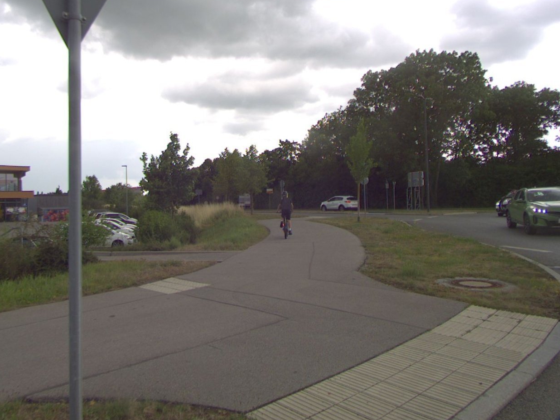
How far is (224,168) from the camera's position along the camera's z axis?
45337mm

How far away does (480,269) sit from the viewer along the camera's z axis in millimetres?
8584

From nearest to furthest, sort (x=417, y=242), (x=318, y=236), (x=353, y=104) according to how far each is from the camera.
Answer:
(x=417, y=242)
(x=318, y=236)
(x=353, y=104)

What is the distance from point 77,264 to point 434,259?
313 inches

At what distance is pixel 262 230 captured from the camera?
62.2 feet

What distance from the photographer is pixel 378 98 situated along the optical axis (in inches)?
2004

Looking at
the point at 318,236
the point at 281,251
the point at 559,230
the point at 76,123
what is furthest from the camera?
the point at 559,230

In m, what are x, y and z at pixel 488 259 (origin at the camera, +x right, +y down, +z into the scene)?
(4.11, 0.94, 9.76)

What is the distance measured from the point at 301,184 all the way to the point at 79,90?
6335cm

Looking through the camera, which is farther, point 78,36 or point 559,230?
point 559,230

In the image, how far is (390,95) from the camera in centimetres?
4837

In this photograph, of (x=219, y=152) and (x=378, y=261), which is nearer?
(x=378, y=261)

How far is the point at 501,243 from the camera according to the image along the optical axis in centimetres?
1340

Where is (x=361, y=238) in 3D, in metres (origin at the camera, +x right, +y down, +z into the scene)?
(2.50, 0.83, 14.62)

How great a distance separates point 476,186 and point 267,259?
4428 centimetres

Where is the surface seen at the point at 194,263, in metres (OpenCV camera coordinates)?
(-1.90, 1.14, 9.82)

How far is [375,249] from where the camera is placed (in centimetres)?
1170

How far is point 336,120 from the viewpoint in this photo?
7715 cm

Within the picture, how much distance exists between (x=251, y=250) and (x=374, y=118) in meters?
37.9

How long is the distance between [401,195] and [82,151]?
53.4 m

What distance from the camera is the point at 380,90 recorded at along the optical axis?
50.2 meters

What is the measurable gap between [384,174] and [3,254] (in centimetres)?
4780
